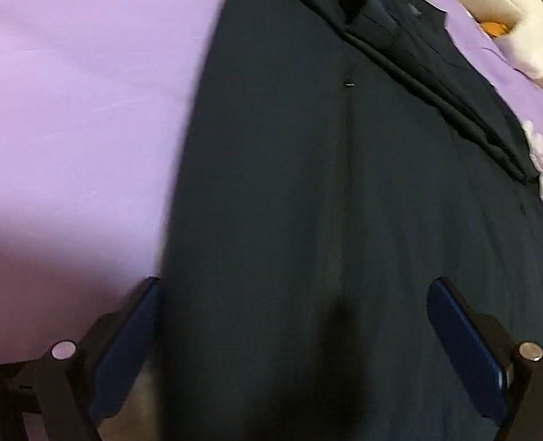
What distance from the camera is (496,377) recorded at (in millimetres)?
64

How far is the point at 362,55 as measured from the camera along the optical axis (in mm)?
262

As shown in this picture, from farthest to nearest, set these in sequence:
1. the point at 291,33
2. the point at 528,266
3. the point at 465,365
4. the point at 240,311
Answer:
the point at 528,266
the point at 291,33
the point at 240,311
the point at 465,365

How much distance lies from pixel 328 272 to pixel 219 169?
0.064 metres

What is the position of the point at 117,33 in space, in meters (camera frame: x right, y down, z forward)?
(-0.079, -0.090, 0.141)

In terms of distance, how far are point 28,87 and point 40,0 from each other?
62mm

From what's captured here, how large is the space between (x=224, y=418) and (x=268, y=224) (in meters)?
0.078

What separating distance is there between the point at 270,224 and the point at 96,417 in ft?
0.329

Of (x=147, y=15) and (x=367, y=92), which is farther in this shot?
(x=367, y=92)

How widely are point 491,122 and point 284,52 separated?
1.083 ft

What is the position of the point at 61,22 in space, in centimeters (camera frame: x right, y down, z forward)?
(-10.5, -9.2, 12.4)

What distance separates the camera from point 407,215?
19.7cm

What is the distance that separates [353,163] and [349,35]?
14.9 centimetres

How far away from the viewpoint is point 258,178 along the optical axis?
0.487ft

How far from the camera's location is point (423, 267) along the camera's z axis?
0.617 ft

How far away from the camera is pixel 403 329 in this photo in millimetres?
160

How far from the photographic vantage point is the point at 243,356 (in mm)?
116

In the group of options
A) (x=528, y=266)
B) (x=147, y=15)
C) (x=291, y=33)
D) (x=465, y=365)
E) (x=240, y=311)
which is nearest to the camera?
(x=465, y=365)

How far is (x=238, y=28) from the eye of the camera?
7.23 inches

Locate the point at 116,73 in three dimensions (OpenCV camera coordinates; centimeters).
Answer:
(-7.1, -6.4, 13.3)

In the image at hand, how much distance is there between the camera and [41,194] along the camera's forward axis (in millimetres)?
99

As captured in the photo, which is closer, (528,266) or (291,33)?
(291,33)
